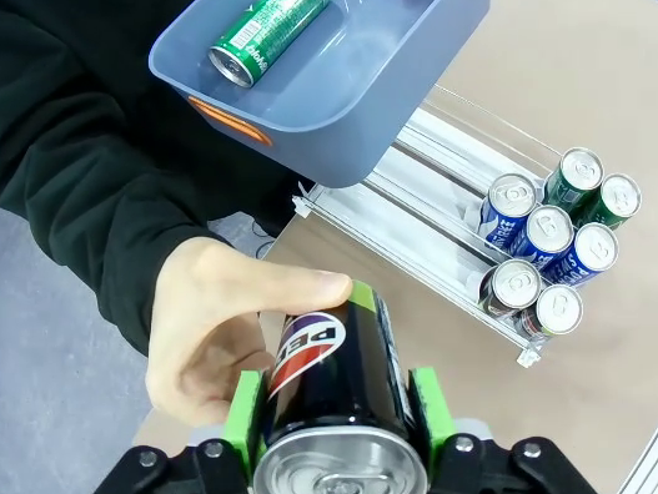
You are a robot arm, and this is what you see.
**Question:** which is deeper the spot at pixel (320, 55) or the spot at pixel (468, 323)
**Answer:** The spot at pixel (468, 323), by depth.

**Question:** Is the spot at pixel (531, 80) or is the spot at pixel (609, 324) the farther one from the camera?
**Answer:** The spot at pixel (531, 80) is further.

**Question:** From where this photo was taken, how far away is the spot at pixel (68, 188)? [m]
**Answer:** The depth is 0.324m.

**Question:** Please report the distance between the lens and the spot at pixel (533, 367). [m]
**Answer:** 0.519m, roughly.

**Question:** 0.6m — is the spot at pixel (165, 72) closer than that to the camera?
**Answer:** yes

